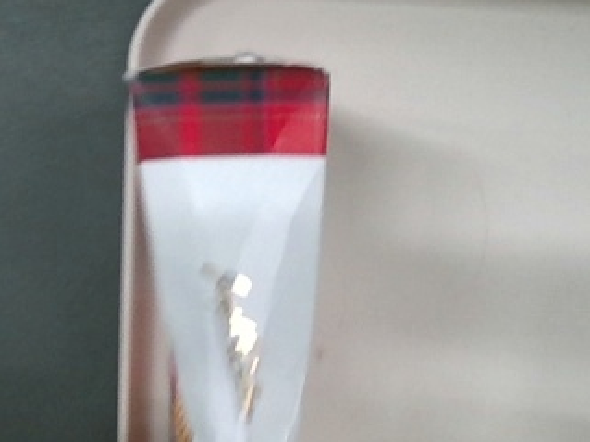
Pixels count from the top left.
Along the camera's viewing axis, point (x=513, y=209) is 25 centimetres out.
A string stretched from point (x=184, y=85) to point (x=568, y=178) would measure 16 centimetres.
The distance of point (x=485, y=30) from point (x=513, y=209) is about 6 centimetres.
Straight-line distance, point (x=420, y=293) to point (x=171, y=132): 14 centimetres.
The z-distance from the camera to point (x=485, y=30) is 24 centimetres.
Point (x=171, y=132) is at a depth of 14 centimetres.
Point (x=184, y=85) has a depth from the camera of 14 centimetres.
